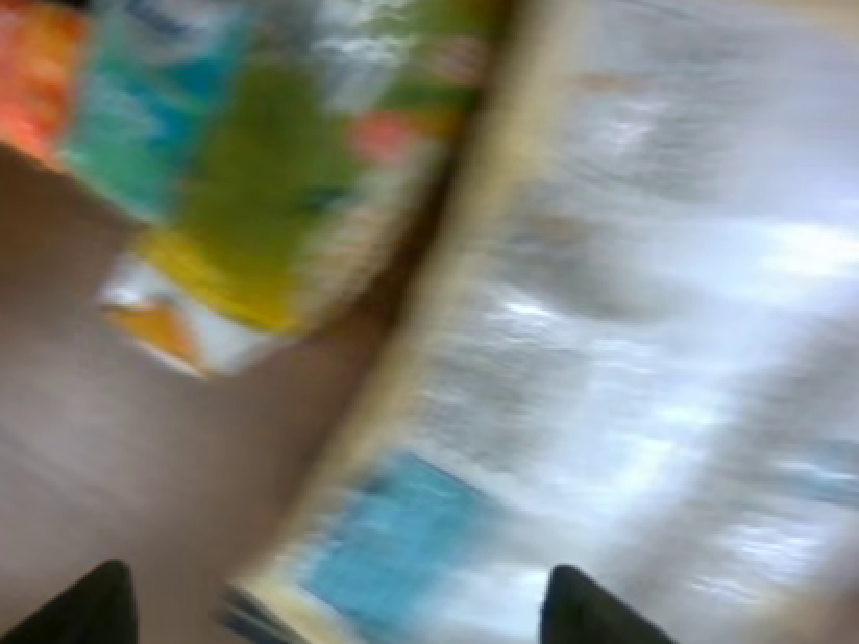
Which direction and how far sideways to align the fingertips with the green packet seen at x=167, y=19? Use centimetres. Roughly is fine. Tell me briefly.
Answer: Roughly 5 centimetres to the left.
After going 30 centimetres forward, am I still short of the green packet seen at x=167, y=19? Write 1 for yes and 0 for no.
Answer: 0
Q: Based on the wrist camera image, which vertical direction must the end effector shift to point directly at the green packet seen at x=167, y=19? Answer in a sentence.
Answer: It's up.
